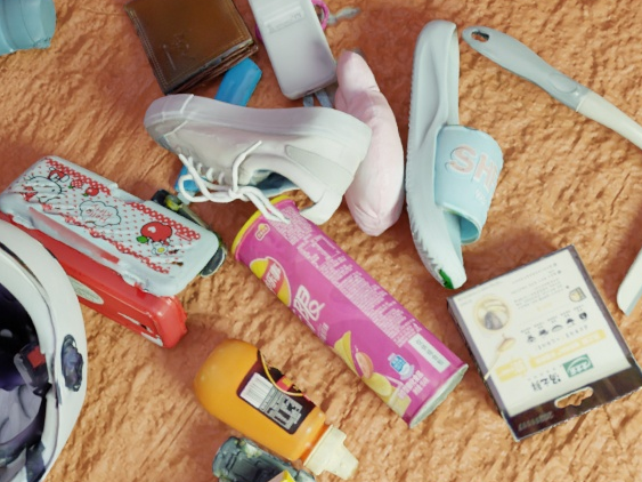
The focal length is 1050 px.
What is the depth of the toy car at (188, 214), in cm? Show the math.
Edge pixels: (160, 189), (214, 273)
Actual span parallel to the image plane ~ 9.0 cm
Apparent span = sqrt((214 - 160)**2 + (273 - 189)**2) = 100 px
Distance from the camera = focal length * actual span / apparent span = 1050 * 9.0 / 100 = 94.5 cm
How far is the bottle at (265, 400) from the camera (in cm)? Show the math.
Edge pixels: (213, 350), (346, 479)
Actual span parallel to the image plane ~ 15.3 cm
Apparent span = sqrt((346 - 213)**2 + (479 - 350)**2) = 185 px
Distance from the camera = focal length * actual span / apparent span = 1050 * 15.3 / 185 = 86.8 cm
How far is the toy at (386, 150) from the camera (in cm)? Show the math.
Edge pixels: (358, 52), (380, 235)
Actual span parallel to the image plane ~ 15.7 cm
Apparent span = sqrt((380 - 358)**2 + (235 - 52)**2) = 184 px
Distance from the camera = focal length * actual span / apparent span = 1050 * 15.7 / 184 = 89.6 cm
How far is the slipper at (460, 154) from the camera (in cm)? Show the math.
Edge pixels: (455, 25), (440, 283)
Actual span parallel to the image plane ~ 21.7 cm
Apparent span = sqrt((455 - 440)**2 + (283 - 25)**2) = 258 px
Distance from the camera = focal length * actual span / apparent span = 1050 * 21.7 / 258 = 88.3 cm
